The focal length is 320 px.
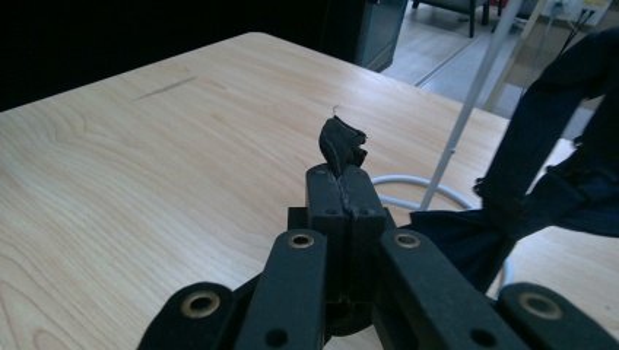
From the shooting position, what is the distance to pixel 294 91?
1.358 ft

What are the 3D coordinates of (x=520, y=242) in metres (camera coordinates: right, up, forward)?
(0.172, -0.055, 0.256)

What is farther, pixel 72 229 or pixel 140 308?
pixel 72 229

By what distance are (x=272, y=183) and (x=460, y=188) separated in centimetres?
17.7

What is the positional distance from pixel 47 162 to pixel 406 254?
33.0 centimetres

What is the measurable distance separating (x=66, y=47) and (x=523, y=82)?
1.50 meters

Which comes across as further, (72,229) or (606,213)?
(72,229)

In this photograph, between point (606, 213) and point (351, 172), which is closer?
point (351, 172)

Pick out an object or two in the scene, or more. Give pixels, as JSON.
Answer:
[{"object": "black bow tie", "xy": [340, 145]}]

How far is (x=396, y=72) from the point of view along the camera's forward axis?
2042mm

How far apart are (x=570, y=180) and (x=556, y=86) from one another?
4.6 centimetres

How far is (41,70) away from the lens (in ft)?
2.38

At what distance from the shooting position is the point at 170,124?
33.7 centimetres

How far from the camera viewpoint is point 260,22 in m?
1.24

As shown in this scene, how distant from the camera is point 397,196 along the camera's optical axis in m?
0.28

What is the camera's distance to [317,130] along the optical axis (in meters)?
0.35

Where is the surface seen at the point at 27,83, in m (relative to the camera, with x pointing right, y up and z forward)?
(-0.641, 0.207, 0.717)

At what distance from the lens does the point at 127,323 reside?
7.31 inches
